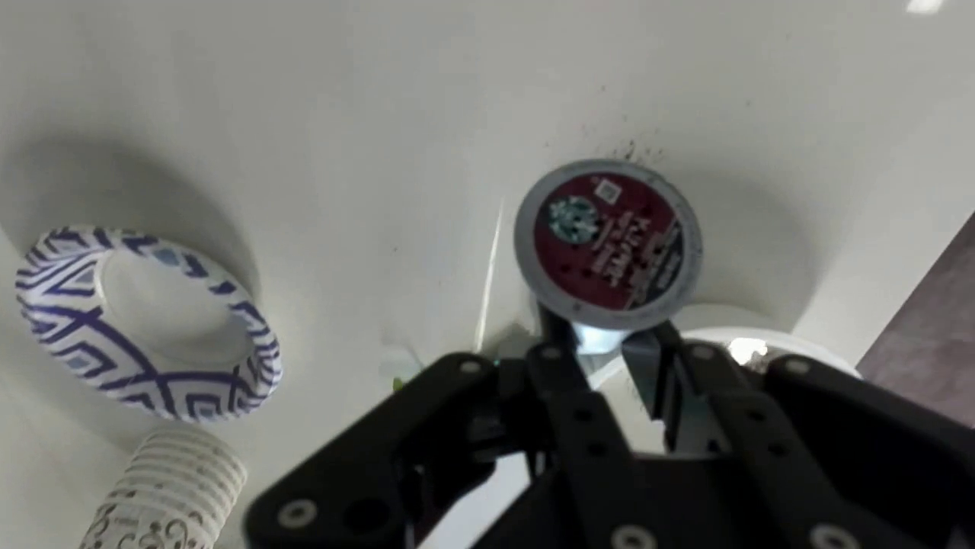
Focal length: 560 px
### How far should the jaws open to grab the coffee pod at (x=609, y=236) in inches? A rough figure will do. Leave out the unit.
2

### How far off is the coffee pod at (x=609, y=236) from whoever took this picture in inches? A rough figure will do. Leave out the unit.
5

